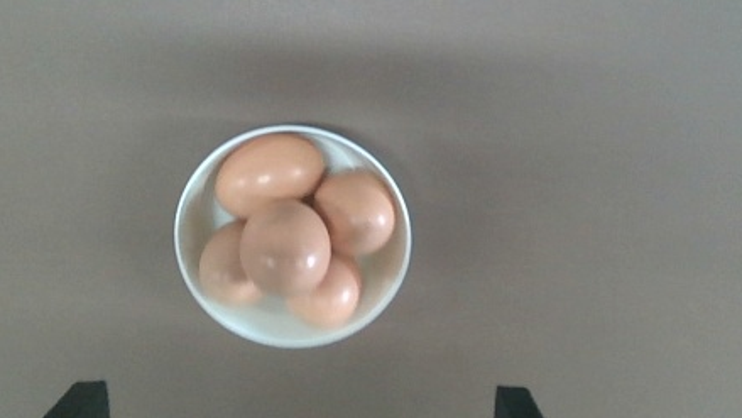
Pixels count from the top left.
[request] Judging by the image, how wide do you think the bowl @ (264, 322) is?
A) 4.8 in B) 2.6 in C) 1.4 in D) 8.8 in
[reply] A
[request] Judging by the image, how wide do you think the egg @ (278, 165) is?
A) 2.8 in B) 1.3 in
[reply] B
[request] Check the length of the egg @ (278, 165).
A) 6.1 in B) 2.2 in C) 4.4 in D) 3.1 in
[reply] B
[request] The egg @ (278, 165) is how far from the bowl @ (264, 322)?
A) 2.1 in B) 3.4 in
[reply] B
